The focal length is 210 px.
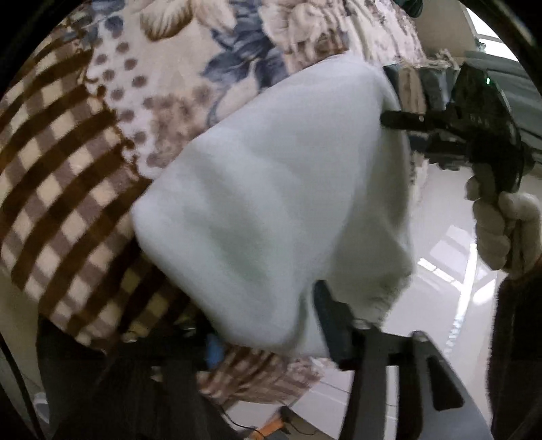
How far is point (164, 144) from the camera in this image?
0.11 meters

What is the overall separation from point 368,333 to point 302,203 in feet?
0.25

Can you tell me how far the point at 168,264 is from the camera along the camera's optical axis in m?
0.08

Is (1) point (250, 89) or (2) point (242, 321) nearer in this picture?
(2) point (242, 321)

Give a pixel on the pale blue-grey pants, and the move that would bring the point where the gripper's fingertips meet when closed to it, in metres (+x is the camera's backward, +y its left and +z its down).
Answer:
(271,203), offset (0.032, 0.001, -0.049)

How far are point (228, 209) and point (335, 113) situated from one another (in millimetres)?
94

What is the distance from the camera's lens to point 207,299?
8.5 cm

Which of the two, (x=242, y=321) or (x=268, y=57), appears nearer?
(x=242, y=321)

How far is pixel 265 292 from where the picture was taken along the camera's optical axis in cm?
9.7

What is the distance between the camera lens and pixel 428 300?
0.55 m

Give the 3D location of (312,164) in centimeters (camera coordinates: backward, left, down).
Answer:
(-11.4, -2.3, -4.0)

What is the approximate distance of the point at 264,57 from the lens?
13.0cm

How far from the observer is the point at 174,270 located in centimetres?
7.9

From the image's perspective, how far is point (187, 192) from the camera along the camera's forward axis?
3.25 inches

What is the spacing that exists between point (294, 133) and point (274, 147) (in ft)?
0.05

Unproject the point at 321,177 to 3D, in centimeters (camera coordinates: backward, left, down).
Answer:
(-11.9, -2.9, -3.3)

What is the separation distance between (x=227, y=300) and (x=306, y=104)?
11.6 centimetres

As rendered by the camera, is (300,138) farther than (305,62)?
No
